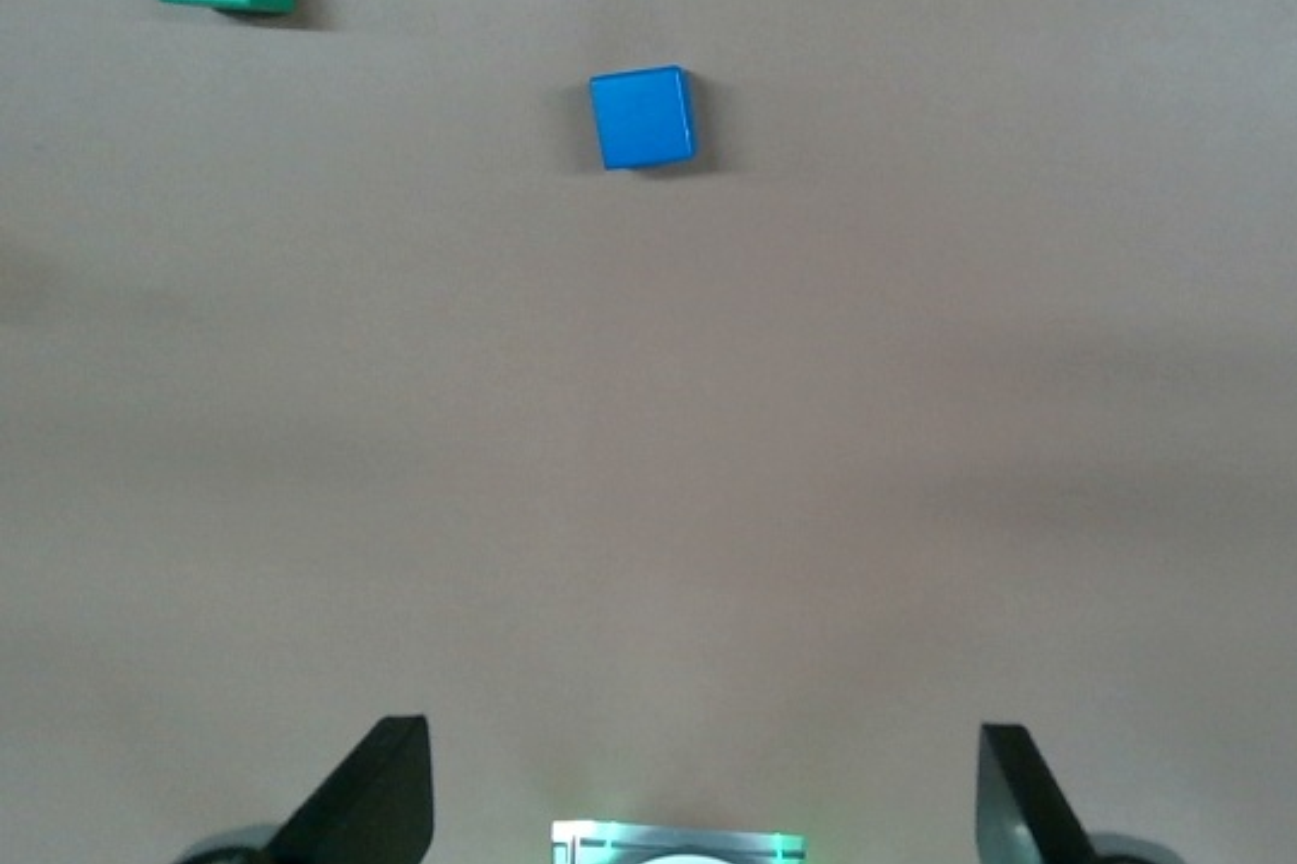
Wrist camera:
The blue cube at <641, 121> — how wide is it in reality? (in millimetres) 55 millimetres
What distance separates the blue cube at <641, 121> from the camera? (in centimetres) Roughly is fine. 51 centimetres
